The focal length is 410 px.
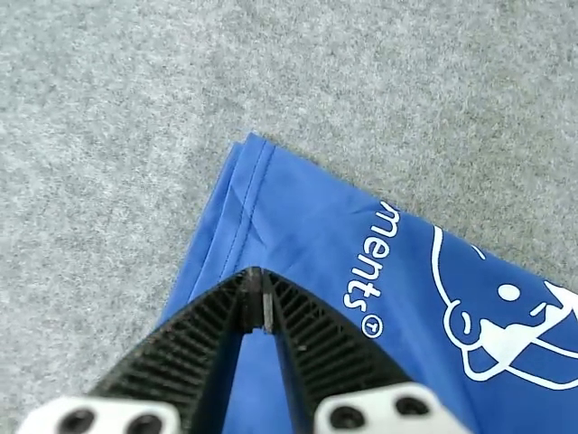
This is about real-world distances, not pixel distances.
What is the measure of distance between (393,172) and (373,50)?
0.07m

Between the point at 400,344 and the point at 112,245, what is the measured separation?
0.17 metres

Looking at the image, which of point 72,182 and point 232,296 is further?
point 72,182

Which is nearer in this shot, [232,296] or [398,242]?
[232,296]

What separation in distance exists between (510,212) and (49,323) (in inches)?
10.25

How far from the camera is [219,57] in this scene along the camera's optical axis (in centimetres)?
23.6

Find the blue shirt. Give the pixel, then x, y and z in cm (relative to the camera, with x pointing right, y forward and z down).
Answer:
(379, 235), at (5.6, 22.4, 1.3)

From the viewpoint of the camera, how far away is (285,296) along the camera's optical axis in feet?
0.38

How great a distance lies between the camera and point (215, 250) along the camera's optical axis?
0.22 m

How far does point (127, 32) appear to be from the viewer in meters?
0.24

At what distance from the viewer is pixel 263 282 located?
0.408ft

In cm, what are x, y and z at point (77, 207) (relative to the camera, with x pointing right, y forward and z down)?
(-11.1, 22.9, -0.2)

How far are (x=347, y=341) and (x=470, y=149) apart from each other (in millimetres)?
178

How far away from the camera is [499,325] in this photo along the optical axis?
220 mm

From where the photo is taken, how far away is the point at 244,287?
0.12m

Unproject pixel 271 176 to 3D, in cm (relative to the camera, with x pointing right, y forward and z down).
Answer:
(-0.3, 22.6, -1.9)

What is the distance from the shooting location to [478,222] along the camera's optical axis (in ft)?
0.76
